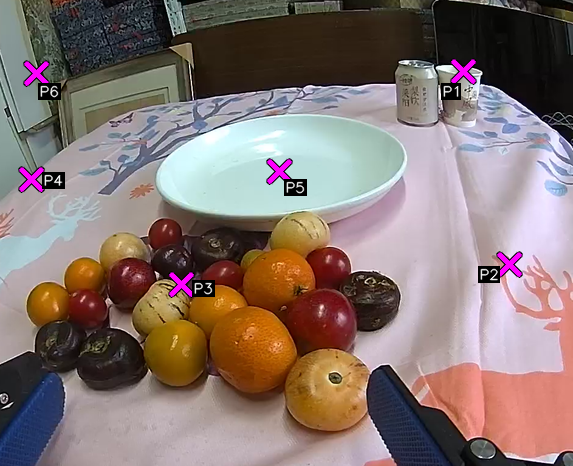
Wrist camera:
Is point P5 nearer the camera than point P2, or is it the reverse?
point P2
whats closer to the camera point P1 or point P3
point P3
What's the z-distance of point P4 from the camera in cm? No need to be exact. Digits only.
51
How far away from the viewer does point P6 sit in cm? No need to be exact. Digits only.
127
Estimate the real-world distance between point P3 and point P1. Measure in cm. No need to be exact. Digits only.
52
